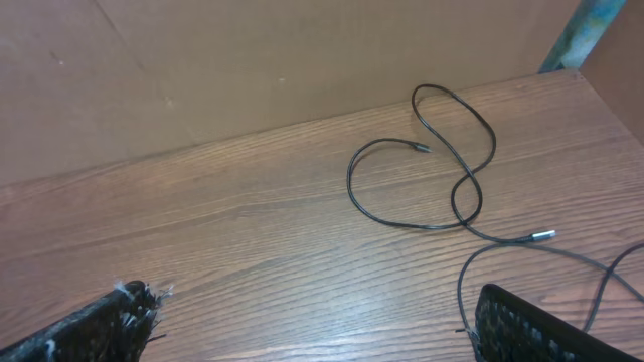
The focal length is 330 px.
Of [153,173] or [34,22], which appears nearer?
[34,22]

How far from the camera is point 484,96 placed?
1.975 feet

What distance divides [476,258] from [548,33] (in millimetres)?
398

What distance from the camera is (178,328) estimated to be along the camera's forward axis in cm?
46.2

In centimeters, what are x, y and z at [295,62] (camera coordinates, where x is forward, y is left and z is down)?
(51.4, 3.7, -18.4)

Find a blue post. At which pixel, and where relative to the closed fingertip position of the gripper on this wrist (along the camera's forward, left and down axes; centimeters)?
(582, 30), offset (44.9, -44.3, -28.5)

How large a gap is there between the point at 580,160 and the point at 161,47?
0.658m

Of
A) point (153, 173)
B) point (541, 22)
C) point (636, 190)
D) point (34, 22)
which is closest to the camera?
point (34, 22)

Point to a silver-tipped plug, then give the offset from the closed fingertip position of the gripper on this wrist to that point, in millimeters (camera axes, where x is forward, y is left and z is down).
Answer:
[541, 236], offset (363, -315, 47)

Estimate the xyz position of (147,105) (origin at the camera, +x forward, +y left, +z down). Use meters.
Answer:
(0.537, 0.284, -0.123)

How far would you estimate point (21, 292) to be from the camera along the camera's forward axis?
0.525 metres

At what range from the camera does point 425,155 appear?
55.4 cm

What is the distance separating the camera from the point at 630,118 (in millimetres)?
523

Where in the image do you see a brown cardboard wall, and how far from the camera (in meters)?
[252,60], 0.499 meters

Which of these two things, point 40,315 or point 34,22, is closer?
point 34,22

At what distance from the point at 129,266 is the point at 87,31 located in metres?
0.350

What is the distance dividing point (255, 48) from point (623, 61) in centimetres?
58.5

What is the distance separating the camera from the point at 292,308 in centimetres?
45.6

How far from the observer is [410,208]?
0.508m

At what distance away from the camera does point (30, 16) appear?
399mm
